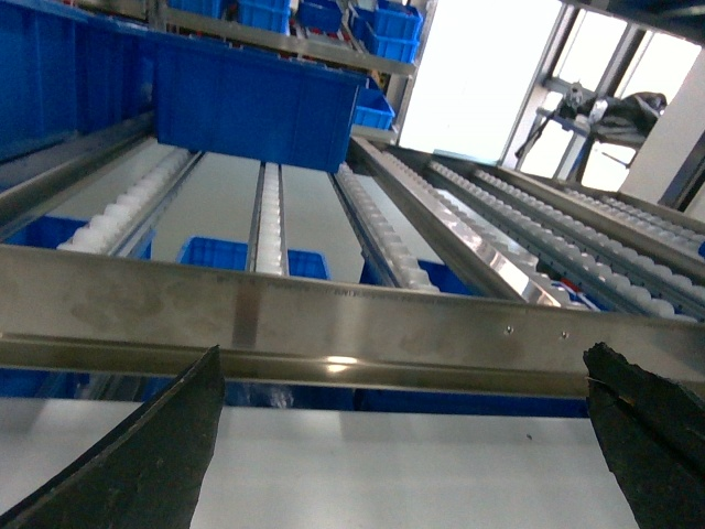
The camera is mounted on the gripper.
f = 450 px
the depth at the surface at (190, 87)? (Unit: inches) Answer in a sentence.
The depth is 28.0 inches.

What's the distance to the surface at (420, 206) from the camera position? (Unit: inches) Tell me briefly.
Around 25.6 inches.

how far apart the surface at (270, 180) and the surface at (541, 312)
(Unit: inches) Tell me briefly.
Around 18.1 inches, point to point.

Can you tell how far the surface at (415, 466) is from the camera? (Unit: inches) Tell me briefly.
Depth: 16.8 inches.

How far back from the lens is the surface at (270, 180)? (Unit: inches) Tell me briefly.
27.0 inches, roughly.

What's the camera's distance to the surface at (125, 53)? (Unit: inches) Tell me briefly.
Roughly 28.3 inches.

